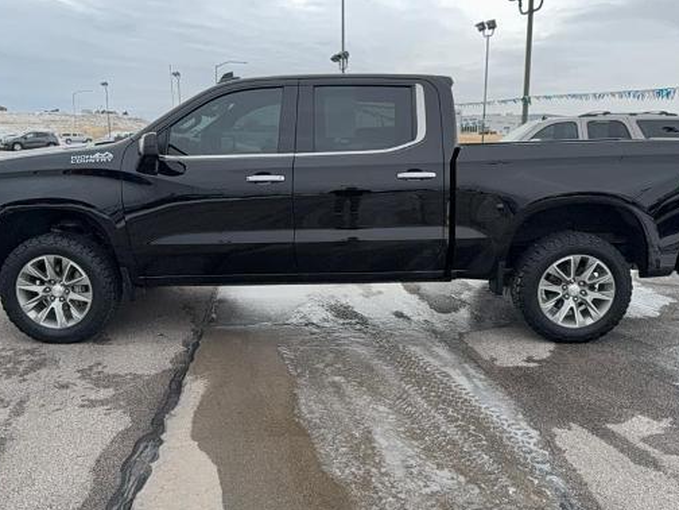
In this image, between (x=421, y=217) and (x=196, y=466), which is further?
(x=421, y=217)

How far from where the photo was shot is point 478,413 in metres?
3.70

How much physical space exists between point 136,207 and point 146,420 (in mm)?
1693

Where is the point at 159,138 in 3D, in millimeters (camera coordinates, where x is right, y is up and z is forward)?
(-1298, 842, 4680)

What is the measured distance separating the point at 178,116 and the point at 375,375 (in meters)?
2.33

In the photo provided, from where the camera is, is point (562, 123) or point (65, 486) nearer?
point (65, 486)

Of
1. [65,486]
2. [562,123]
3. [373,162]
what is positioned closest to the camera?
[65,486]

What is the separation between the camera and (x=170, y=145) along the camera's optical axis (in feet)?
15.5

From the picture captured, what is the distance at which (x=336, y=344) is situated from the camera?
16.1ft

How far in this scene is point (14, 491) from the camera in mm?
2933

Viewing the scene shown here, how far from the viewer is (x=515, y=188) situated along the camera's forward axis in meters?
4.71

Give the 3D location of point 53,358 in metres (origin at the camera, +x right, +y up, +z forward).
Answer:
(-2.05, -0.74, 4.66)

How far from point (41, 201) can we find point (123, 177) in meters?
0.63

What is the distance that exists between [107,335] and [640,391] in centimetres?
394

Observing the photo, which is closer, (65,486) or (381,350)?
(65,486)

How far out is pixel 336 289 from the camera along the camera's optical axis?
260 inches

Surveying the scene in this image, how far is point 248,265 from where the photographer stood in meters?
4.79

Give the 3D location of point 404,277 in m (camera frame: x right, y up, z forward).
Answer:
(0.50, -0.17, 4.88)

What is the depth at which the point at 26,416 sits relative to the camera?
3703mm

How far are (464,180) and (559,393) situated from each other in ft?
5.36

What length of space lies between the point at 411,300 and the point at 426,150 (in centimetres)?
195

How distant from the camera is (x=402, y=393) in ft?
13.1

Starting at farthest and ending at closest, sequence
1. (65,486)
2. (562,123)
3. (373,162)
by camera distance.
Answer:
(562,123)
(373,162)
(65,486)
